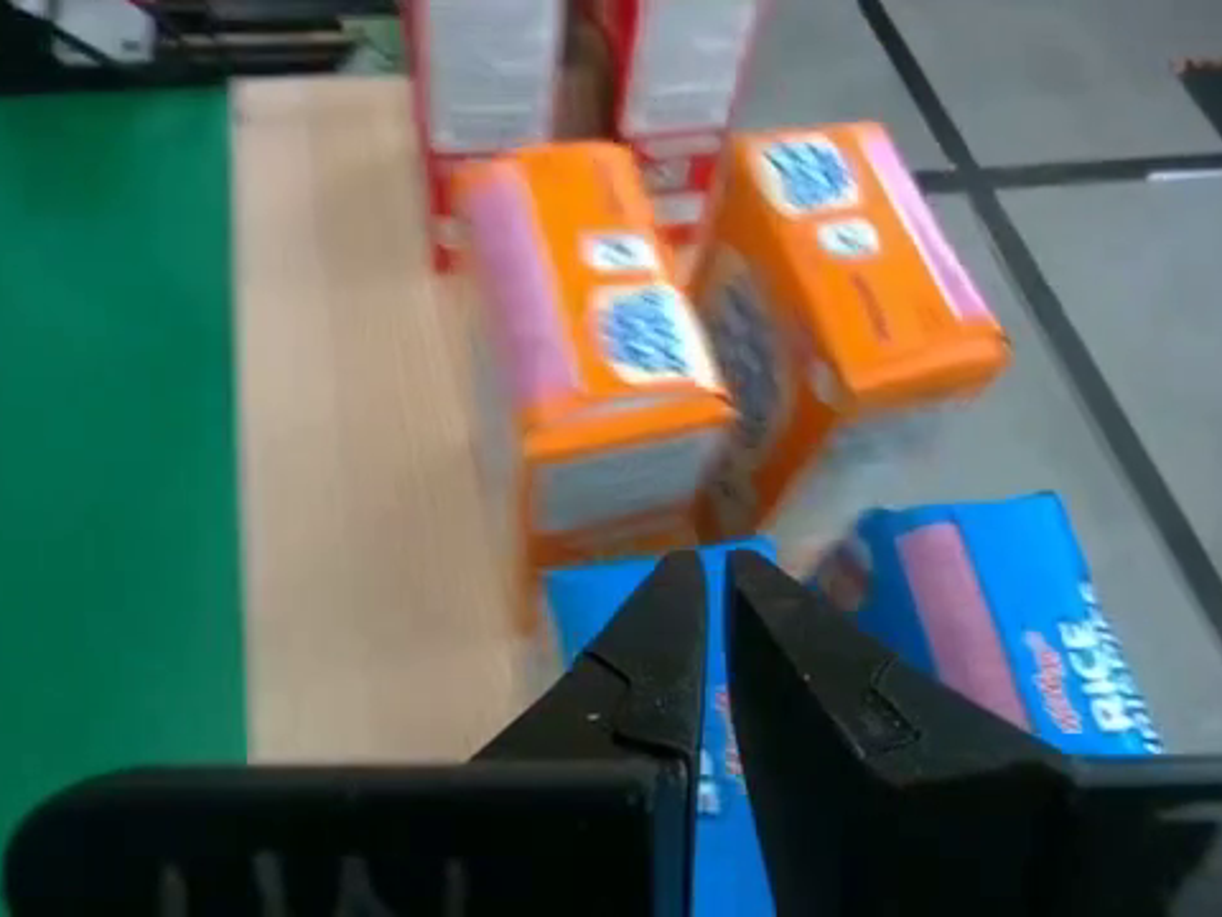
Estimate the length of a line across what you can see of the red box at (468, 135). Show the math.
Real size ≈ 4.0 cm
Opposite edges: (418, 135), (551, 135)
Size in the image = 551 - 418 = 133 px
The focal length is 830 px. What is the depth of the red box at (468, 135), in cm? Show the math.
Distance from the camera = focal length × real size / size in the image = 830 × 4.0 / 133 = 25.0 cm
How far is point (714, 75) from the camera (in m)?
0.262
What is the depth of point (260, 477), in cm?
26.5
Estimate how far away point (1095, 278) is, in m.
1.707
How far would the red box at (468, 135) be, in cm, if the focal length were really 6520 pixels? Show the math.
Distance from the camera = focal length × real size / size in the image = 6520 × 4.0 / 133 = 196.1 cm
